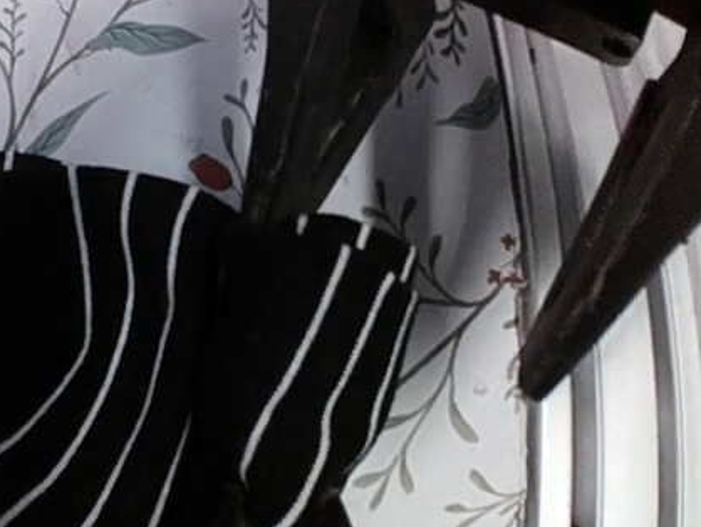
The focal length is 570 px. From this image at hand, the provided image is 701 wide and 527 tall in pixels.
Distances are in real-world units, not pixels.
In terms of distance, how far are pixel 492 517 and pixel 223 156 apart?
0.101 metres

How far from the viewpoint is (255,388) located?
8.8cm

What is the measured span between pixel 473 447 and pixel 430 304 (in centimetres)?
3.3

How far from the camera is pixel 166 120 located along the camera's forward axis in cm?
12.7

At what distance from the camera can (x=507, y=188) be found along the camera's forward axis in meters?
0.145

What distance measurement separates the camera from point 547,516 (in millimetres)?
119

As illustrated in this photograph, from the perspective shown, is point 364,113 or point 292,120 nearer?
point 292,120

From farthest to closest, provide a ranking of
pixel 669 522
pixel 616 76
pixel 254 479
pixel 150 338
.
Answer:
pixel 616 76 > pixel 669 522 > pixel 150 338 > pixel 254 479

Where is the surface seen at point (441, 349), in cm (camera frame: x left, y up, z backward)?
(-2.0, -1.9, -12.6)

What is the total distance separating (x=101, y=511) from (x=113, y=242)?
52 millimetres

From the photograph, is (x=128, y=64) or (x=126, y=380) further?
(x=128, y=64)

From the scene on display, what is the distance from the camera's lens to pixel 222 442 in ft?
0.288

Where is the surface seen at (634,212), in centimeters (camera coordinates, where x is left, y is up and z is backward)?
(-4.0, 0.7, -7.4)

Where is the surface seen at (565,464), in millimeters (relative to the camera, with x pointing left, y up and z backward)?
(-52, -47, -124)

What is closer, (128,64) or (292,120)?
(292,120)

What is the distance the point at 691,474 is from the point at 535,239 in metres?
0.080

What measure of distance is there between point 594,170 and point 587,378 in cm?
6.0

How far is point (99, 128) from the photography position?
12.2 centimetres

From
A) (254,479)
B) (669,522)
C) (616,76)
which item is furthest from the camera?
(616,76)

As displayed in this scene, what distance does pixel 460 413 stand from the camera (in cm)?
12.2

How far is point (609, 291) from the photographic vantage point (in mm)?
79

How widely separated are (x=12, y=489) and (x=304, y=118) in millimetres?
84

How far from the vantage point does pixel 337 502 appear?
0.089m
